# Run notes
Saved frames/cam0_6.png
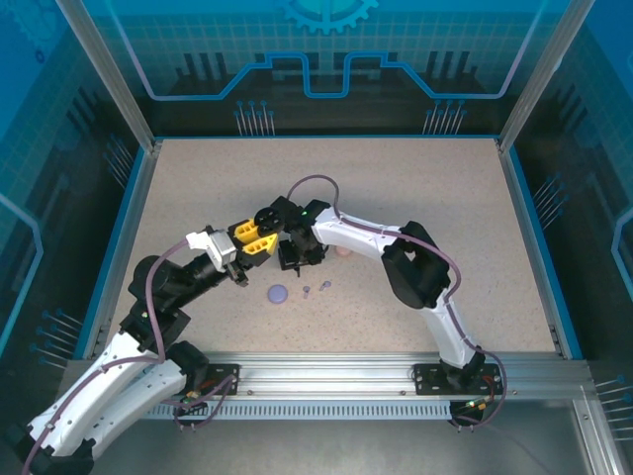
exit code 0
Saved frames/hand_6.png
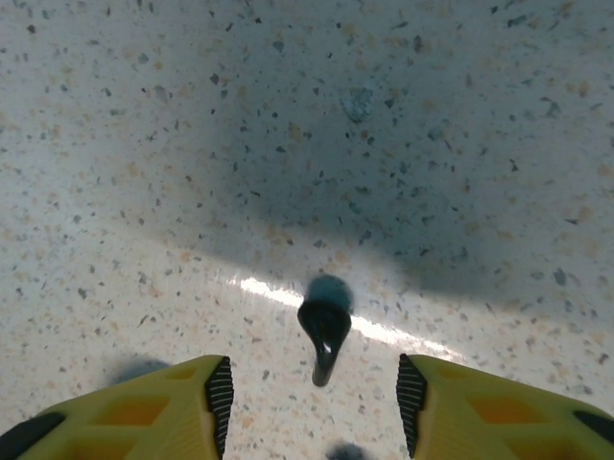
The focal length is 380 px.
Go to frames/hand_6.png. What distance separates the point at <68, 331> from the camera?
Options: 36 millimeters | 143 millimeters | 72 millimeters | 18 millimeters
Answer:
143 millimeters
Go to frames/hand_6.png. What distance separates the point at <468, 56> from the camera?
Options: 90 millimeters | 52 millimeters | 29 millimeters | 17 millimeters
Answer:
90 millimeters
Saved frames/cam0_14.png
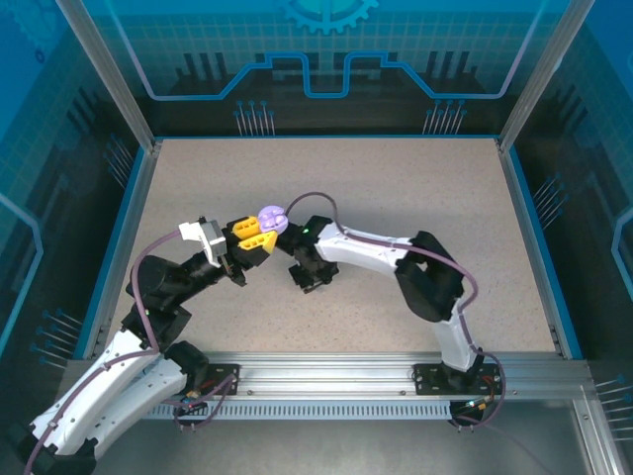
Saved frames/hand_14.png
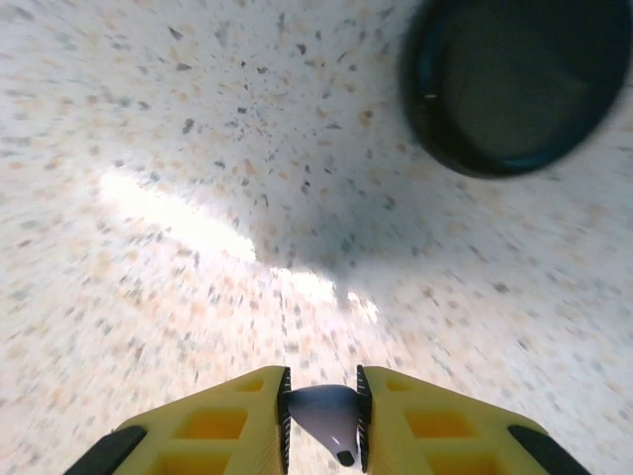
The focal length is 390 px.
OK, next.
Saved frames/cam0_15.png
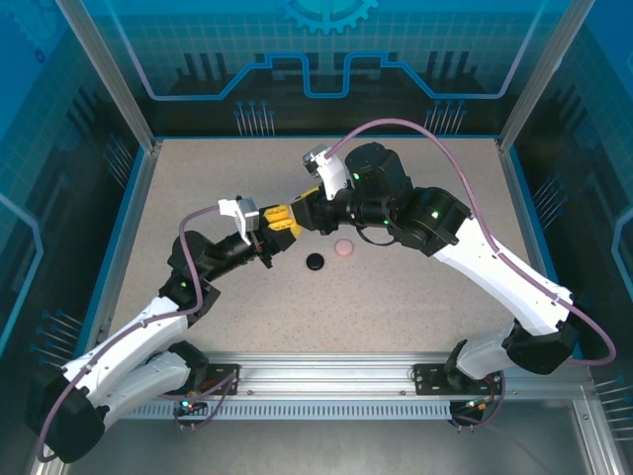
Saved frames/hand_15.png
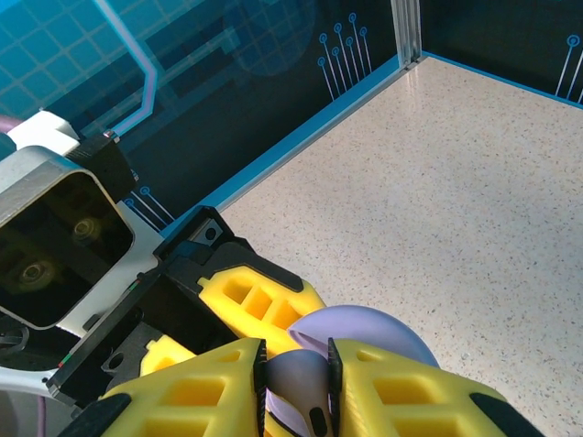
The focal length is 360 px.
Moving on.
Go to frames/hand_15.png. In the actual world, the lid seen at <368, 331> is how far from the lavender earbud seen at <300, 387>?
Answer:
25 millimeters.
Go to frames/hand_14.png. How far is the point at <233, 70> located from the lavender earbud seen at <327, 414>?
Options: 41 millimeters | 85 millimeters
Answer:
85 millimeters
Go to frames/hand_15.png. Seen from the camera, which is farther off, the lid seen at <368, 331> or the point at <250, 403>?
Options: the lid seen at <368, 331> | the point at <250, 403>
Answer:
the lid seen at <368, 331>
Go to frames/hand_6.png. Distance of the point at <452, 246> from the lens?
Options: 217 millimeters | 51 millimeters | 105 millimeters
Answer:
105 millimeters
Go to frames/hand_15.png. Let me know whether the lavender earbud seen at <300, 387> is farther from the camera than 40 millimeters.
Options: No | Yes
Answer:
Yes
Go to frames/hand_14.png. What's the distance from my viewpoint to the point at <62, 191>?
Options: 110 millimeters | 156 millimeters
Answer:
110 millimeters
